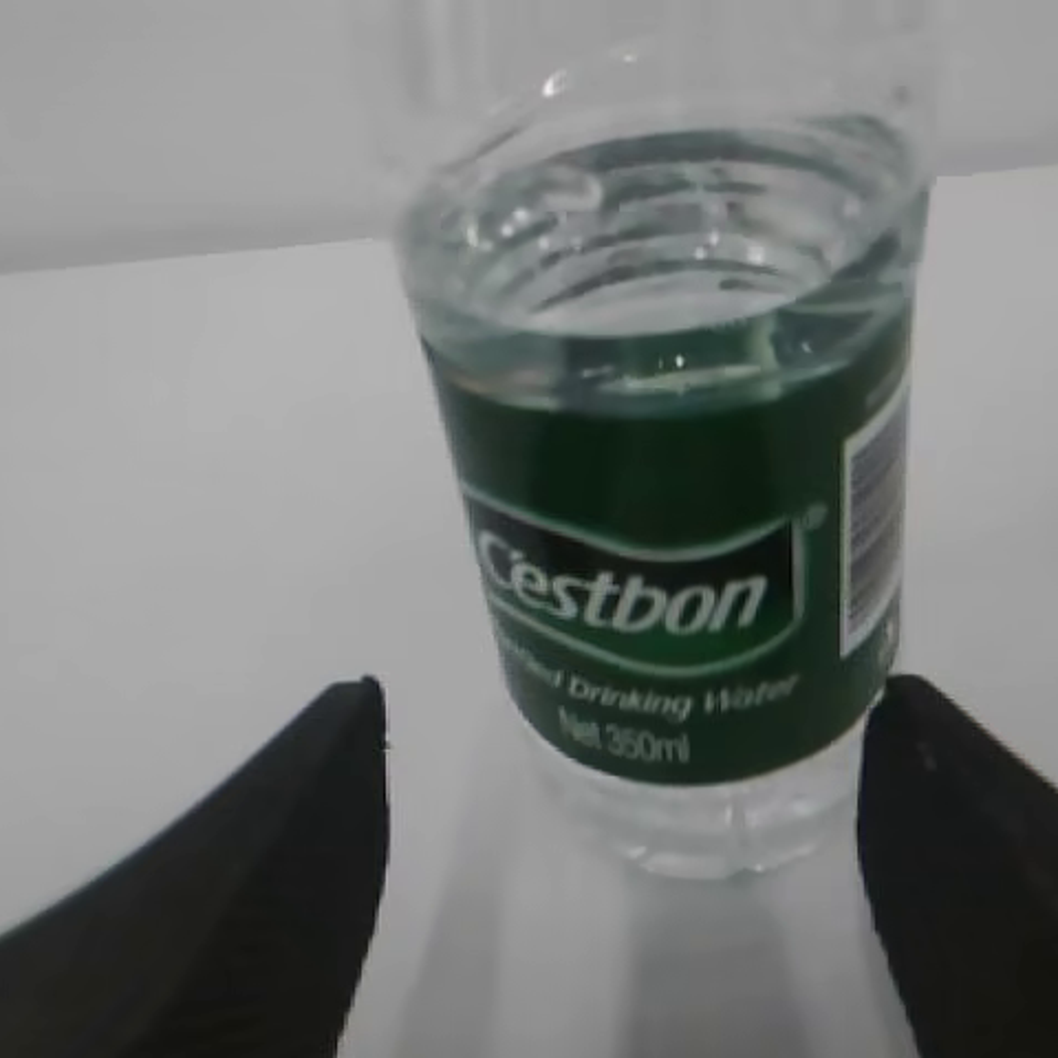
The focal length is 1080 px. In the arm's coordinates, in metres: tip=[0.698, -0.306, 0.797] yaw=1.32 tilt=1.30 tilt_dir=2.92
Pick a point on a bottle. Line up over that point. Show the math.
Bottle: pixel (662, 552)
Spot straight below the gripper: (650, 925)
Offset right in the image ≈ 0.007 m
Offset up in the image ≈ 0.007 m
Image right, in the arm's axes = (cos(yaw), sin(yaw)) = (cos(1.32), sin(1.32)) = (0.248, 0.969)
Image up, in the arm's axes = (-sin(yaw), cos(yaw)) = (-0.969, 0.248)
Move = offset right × image right + offset up × image up = 0.007 × (0.248, 0.969) + 0.007 × (-0.969, 0.248) = (-0.005, 0.009) m
Goal = tip + move = (0.698, -0.306) + (-0.005, 0.009) = (0.693, -0.297) m
Distance to move = √((-0.005)² + 0.009²) = 0.010 m
Lined up before moving (within 0.02 m)? 0.010 < 0.02, so yes
